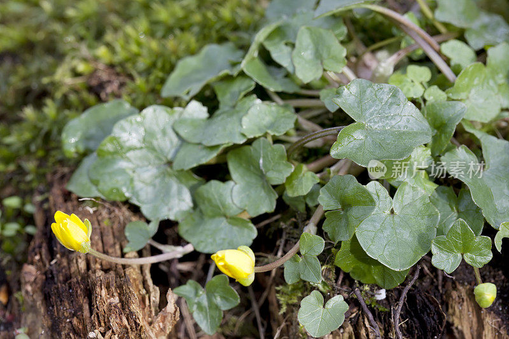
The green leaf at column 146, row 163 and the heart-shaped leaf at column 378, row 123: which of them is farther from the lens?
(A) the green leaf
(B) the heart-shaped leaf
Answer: A
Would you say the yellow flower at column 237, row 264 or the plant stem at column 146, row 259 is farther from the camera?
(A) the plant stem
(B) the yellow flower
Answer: A
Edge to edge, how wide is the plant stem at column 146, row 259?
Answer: 0.1 inches.
